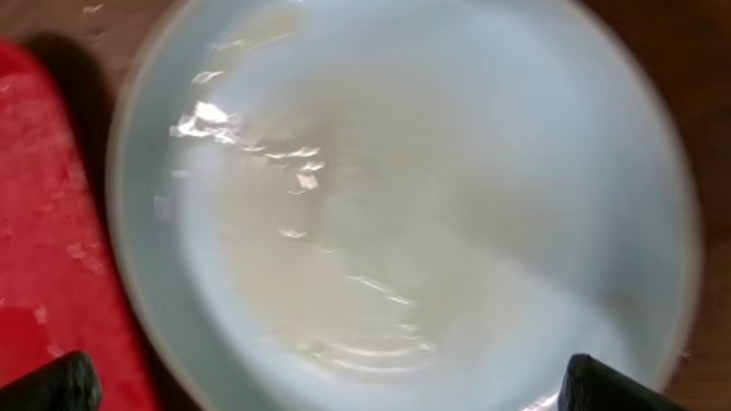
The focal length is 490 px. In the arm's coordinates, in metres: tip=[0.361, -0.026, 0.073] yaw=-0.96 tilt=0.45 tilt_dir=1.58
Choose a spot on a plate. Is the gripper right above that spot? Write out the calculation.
Plate: pixel (401, 212)
Going straight down, the gripper lands at: (417, 259)
Offset right in the image ~ -0.006 m
Offset up in the image ~ 0.016 m
Image right, in the arm's axes = (cos(yaw), sin(yaw)) = (cos(-0.96), sin(-0.96)) = (0.574, -0.819)
Image up, in the arm's axes = (-sin(yaw), cos(yaw)) = (0.819, 0.574)
Move = offset right * image right + offset up * image up = -0.006 * (0.574, -0.819) + 0.016 * (0.819, 0.574) = (0.010, 0.014) m
Goal = tip + move = (0.361, -0.026) + (0.010, 0.014) = (0.371, -0.012) m
Length of the move = sqrt(0.010**2 + 0.014**2) = 0.017 m
Lined up (within 0.02 m)? 0.017 < 0.02, so yes
